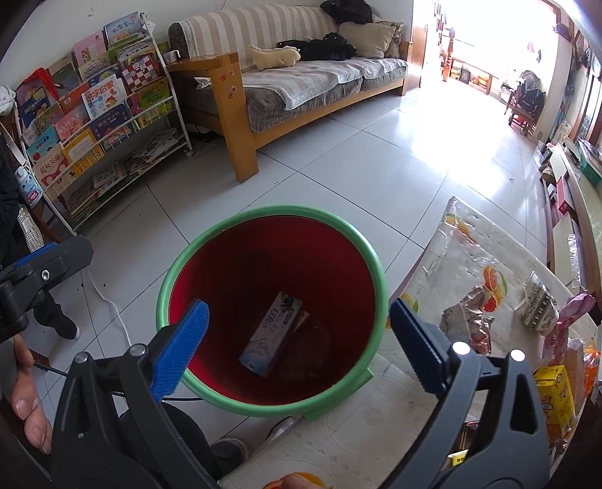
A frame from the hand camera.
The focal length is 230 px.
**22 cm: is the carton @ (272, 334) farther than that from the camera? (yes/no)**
Yes

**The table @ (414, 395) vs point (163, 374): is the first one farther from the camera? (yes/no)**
Yes

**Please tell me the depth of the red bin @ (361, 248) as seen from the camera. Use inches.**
That's 9.6 in.

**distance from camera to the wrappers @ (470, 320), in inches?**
About 6.6 in from the camera.

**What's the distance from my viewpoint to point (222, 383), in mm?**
About 215 mm.

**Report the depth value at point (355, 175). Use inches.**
I'd estimate 41.1 in.

